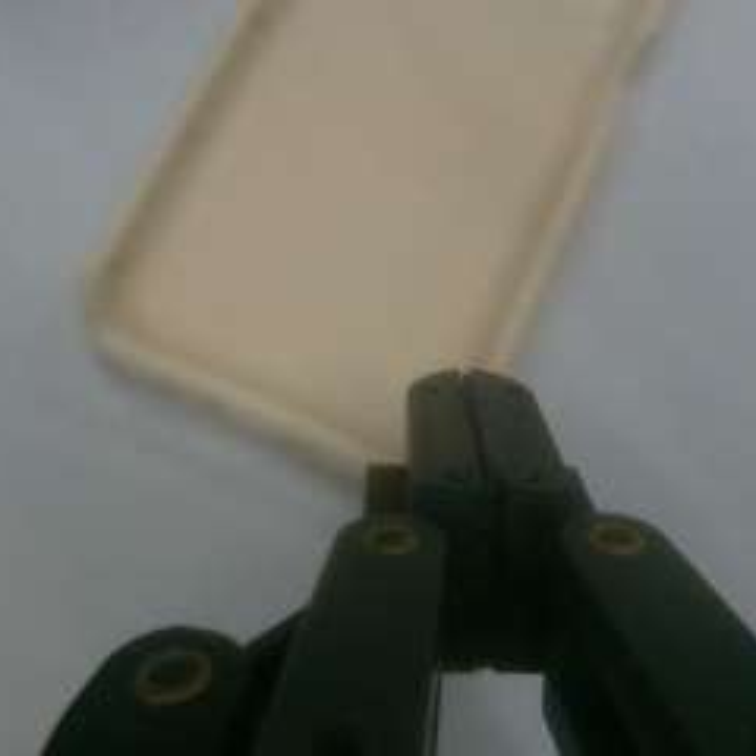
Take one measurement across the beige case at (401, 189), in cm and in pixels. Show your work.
Actual size ≈ 8.6 cm
Opposite edges: (197, 98), (554, 257)
Size in pixels = √((554 − 197)² + (257 − 98)²) = 391 px
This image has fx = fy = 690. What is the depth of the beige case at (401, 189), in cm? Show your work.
Distance = focal length × actual size / size in pixels = 690 × 8.6 / 391 = 15.2 cm
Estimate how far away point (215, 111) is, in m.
0.152
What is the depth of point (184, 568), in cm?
12.8
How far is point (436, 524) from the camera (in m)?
0.077
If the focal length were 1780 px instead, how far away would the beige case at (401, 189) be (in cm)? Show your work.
Distance = focal length × actual size / size in pixels = 1780 × 8.6 / 391 = 39.2 cm
